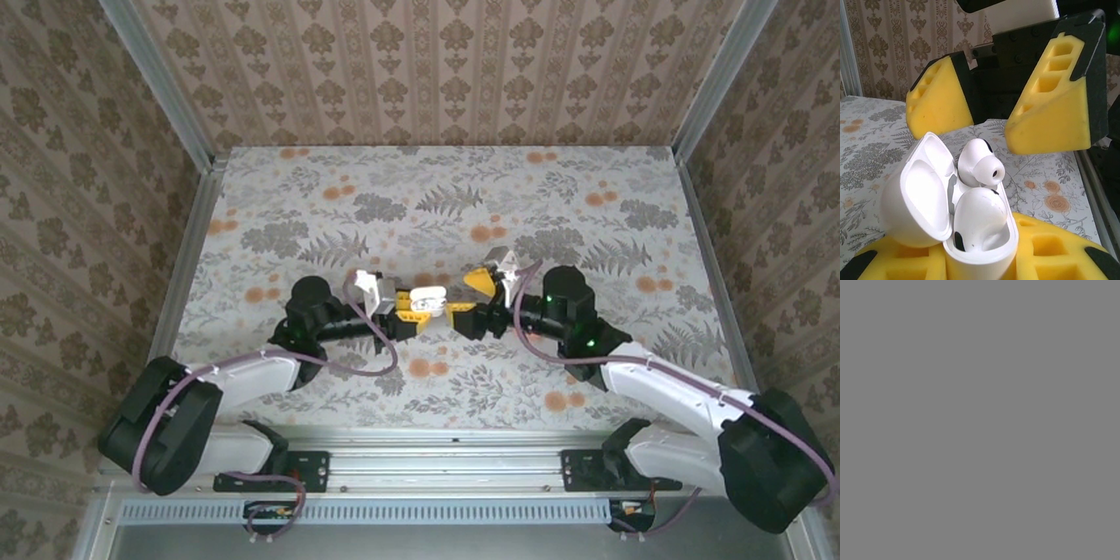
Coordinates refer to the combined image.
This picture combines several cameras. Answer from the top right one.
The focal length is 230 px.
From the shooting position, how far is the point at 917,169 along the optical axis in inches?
2.70

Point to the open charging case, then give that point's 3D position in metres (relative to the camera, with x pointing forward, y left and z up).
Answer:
[983, 248], at (0.061, -0.001, -0.029)

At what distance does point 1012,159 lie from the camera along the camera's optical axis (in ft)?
1.55

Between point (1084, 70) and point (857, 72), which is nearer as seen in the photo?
point (1084, 70)

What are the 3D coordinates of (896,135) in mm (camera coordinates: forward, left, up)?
(534, 197, 9)

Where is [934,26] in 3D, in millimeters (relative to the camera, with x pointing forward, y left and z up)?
(656, 134, 331)

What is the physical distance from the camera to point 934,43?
67.9cm

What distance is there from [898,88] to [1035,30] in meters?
0.71

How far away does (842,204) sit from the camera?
0.34 m

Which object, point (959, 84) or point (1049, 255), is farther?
point (959, 84)

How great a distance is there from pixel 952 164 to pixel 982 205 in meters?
0.04

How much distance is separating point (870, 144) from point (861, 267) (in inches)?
19.20

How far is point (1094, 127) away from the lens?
10.5 cm

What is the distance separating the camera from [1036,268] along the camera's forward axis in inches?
2.19

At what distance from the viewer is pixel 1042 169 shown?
1.469ft

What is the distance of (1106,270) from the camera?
53 millimetres

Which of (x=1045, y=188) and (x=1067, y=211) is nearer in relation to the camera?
(x=1067, y=211)

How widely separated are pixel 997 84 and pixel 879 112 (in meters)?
0.56
